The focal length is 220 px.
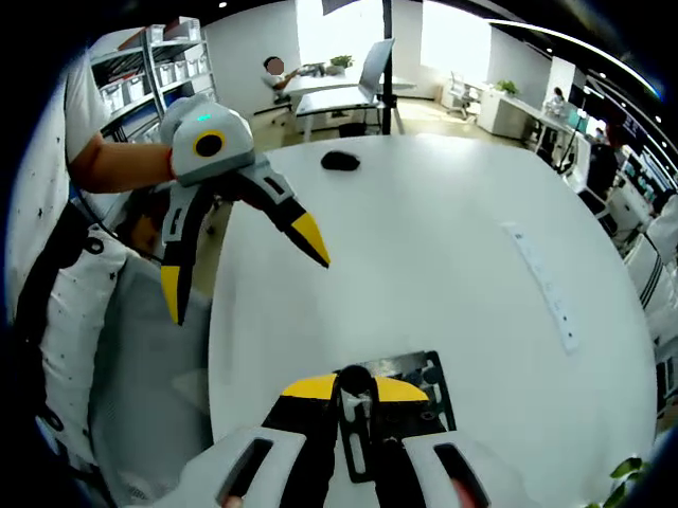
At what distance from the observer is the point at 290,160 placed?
1.787 feet

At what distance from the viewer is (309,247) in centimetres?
18.7

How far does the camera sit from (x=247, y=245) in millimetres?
380

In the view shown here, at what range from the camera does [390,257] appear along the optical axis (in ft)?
1.16

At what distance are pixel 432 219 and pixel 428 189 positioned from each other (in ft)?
0.32

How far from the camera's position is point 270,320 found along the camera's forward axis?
11.82 inches

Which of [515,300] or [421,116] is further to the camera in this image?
[421,116]

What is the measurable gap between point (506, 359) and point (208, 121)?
44.1 cm

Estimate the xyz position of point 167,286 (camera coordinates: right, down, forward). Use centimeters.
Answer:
(-14.7, 1.2, 13.8)

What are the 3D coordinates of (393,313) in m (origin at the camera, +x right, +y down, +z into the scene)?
(0.059, 0.058, 0.302)

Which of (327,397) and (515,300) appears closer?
(327,397)

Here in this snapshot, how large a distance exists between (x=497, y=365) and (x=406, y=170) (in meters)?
0.46

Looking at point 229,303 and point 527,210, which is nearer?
point 229,303

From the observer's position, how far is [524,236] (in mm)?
381

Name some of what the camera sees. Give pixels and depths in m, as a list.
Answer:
- stopper (355, 377): 0.115 m
- vise (429, 384): 0.191 m
- computer mouse (342, 159): 0.491 m

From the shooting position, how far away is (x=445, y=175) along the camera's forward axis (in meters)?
0.49

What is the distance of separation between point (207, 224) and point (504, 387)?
1860 millimetres

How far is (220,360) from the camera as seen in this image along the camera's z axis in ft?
0.87
